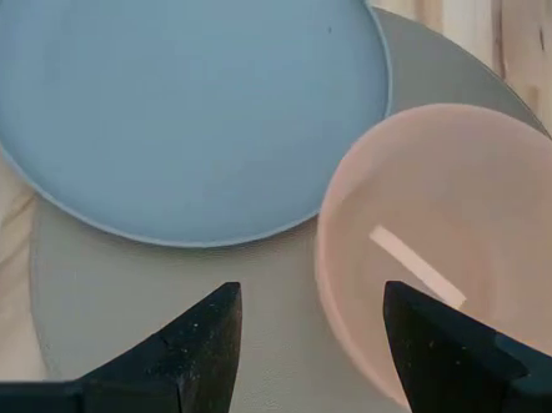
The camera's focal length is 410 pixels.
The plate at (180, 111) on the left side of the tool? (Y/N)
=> Y.
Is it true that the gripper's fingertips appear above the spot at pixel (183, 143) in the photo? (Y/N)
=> N.
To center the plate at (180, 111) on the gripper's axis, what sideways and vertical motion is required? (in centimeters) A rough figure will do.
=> 8cm to the left / 3cm up.
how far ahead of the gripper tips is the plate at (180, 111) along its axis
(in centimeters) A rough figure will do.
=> Roughly 18cm.
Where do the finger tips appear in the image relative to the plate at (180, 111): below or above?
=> Below.
